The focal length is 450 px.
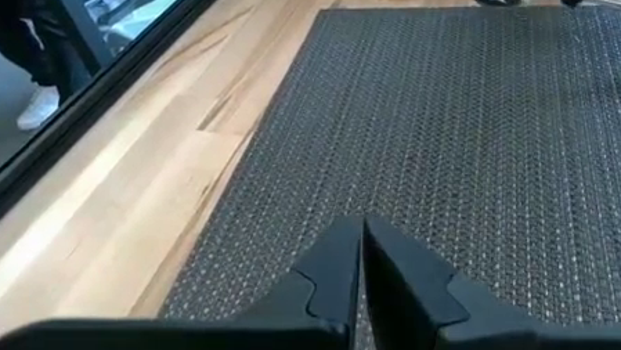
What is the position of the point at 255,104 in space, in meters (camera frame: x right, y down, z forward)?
(-0.044, -0.056, 0.355)

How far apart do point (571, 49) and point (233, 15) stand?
0.32 metres

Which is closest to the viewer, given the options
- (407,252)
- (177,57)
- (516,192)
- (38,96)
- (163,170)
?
(407,252)

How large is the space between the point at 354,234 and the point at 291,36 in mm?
359

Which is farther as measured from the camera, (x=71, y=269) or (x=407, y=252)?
(x=71, y=269)

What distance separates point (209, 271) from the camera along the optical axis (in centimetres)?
25.7

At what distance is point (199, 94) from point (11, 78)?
221.6cm

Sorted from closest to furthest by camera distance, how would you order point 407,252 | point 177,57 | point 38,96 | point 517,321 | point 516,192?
point 517,321 < point 407,252 < point 516,192 < point 177,57 < point 38,96

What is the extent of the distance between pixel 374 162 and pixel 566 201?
4.45 inches

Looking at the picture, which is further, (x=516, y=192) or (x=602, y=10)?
(x=602, y=10)

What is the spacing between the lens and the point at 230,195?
0.966ft

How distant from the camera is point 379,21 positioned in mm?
408

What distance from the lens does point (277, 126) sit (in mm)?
332

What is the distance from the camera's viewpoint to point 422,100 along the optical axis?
1.060 feet

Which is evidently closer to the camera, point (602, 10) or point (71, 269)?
point (71, 269)

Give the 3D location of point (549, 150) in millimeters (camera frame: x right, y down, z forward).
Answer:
(148, -15, 271)

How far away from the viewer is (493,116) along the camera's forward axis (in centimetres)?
29.9

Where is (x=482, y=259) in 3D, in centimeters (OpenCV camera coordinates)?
(8.9, 4.4, 23.1)

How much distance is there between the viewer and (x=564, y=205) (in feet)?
0.80

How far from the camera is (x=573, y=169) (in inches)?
10.16

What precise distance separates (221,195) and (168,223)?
3.8 centimetres

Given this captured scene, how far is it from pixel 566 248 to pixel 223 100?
26.6 cm

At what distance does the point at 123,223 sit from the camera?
0.967 ft
